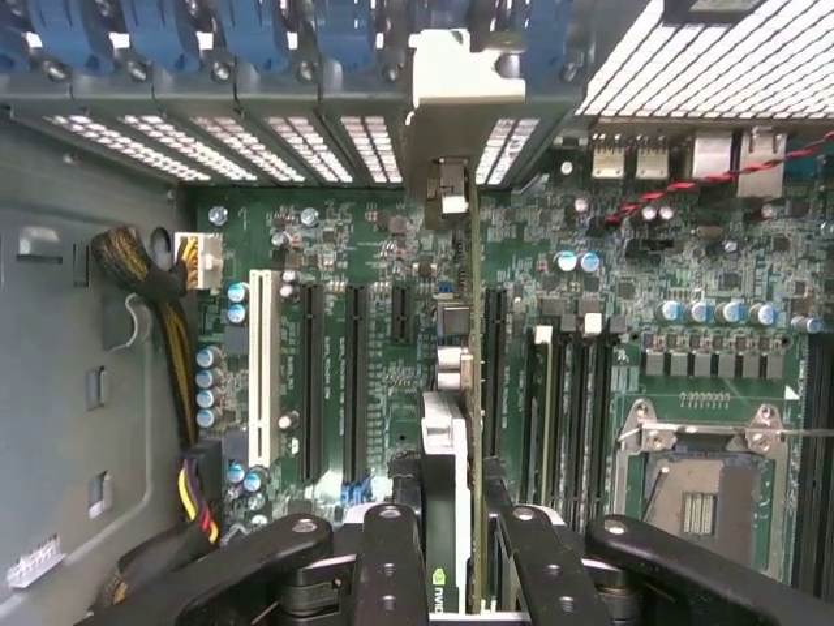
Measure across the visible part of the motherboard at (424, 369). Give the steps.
True span ≈ 27.2 cm
Edge pixels: (199, 366), (807, 376)
Span in pixels = √((807 − 199)² + (376 − 366)²) = 608 px
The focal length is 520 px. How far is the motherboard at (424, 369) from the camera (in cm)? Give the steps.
Distance = focal length × true span ÷ span in pixels = 520 × 27.2 ÷ 608 = 23.3 cm
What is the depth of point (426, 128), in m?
0.126
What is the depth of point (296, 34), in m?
0.116
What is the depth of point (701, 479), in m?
0.229
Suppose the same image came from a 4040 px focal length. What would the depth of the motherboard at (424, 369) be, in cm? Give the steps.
Distance = focal length × true span ÷ span in pixels = 4040 × 27.2 ÷ 608 = 180.7 cm
